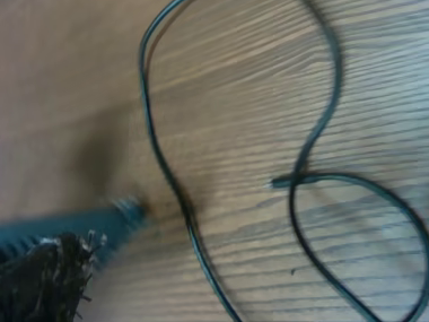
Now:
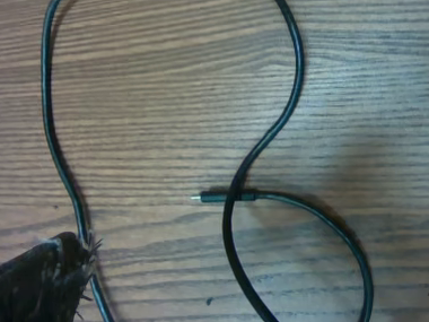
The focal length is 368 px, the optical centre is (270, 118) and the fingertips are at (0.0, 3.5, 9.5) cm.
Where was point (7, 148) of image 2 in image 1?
[129, 163]
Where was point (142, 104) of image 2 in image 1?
[218, 114]
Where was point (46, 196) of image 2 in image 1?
[160, 197]
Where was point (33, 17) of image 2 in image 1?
[131, 60]
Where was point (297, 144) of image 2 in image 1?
[346, 128]
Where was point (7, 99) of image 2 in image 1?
[124, 127]
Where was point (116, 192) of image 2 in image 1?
[209, 188]
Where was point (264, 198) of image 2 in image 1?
[325, 179]
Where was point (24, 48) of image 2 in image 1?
[129, 85]
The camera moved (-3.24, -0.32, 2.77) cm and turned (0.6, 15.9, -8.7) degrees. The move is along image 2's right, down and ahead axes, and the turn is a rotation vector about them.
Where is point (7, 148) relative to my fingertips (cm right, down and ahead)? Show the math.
In image 1: (129, 163)
Lens distortion: small, but the parallax is too slight for a reliable depth
Estimated depth ≈ 24.2 cm
Right of the camera ≈ -17.5 cm
Down from the camera ≈ 2.0 cm
Offset = (right, down, depth) − fingertips = (-17.5, 2.0, 24.2) − (0.0, 3.5, 9.5) = (-17.5, -1.5, 14.7) cm
Between the fingers? no
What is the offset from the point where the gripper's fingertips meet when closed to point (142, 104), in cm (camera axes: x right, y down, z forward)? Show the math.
In image 1: (218, 114)
Lens distortion: small
Without the rotation = (218, 114) rotated by (-0.6, -15.9, 8.7) degrees = (108, 101)
Disparity in x = 108 − 142 = -34 px
Pixels from centre = 108 − 270 = -162 px
Depth = (focal length × move right − pixels from centre × move ahead) / disparity = (368 × (-3.24) − (-162) × 2.77) / (-34) = (-1192.32 − (-448.74)) / (-34) = -743.58 / (-34) = 21.9 cm
Right of the camera = (x − centre x) × depth / focal length = (142 − 270) × 21.9 / 368 = -7.6 cm
Down from the camera = (y − centre y) × depth / focal length = (104 − 118) × 21.9 / 368 = -0.8 cm
Offset = (right, down, depth) − fingertips = (-7.6, -0.8, 21.9) − (0.0, 3.5, 9.5) = (-7.6, -4.3, 12.4) cm
Between the fingers? no
